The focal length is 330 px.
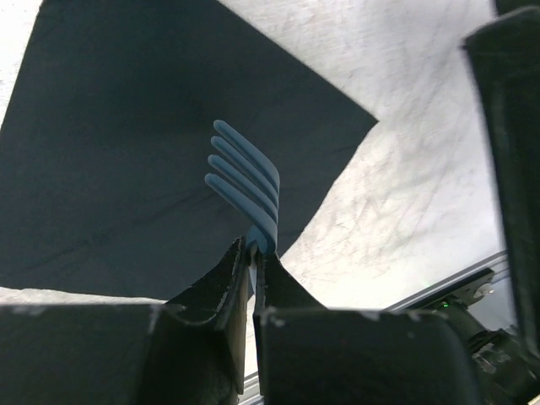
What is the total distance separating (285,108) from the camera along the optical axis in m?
0.206

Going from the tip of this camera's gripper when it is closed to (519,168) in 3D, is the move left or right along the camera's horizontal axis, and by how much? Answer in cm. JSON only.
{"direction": "right", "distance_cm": 6.1}

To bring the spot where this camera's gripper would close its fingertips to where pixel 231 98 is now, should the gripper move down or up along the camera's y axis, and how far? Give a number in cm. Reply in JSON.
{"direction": "up", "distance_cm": 7.9}

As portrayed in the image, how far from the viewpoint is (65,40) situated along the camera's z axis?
14.6 centimetres

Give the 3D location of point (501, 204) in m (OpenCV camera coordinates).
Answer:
(0.056, 0.000, 0.079)

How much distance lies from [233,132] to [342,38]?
106 millimetres

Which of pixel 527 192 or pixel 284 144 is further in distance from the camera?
pixel 284 144

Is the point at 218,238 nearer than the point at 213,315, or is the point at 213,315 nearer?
the point at 213,315

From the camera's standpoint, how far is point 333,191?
26.6 cm

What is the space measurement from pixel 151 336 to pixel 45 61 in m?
0.165

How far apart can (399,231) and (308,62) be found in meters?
0.205

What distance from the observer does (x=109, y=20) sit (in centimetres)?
14.8

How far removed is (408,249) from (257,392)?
0.323 metres

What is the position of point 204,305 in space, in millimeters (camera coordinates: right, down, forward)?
(-15, 23, 77)

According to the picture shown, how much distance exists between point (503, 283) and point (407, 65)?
0.465 meters

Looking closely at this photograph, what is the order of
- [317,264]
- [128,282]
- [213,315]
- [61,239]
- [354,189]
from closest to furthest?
[213,315]
[61,239]
[128,282]
[354,189]
[317,264]

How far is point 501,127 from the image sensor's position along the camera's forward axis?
0.073m

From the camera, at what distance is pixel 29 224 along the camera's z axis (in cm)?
18.4

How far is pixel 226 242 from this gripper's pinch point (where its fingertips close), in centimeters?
10.2

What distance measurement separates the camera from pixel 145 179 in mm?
196

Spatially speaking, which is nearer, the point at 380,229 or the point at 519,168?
the point at 519,168

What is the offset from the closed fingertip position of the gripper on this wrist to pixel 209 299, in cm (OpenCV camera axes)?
(-0.9, 0.6, -6.9)

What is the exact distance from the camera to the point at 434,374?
0.030m

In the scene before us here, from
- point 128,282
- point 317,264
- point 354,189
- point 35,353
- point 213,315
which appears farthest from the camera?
point 317,264

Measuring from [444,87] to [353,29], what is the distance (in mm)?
99

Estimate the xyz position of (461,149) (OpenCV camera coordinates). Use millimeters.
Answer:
(175, -51, 298)

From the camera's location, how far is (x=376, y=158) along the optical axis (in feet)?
0.862
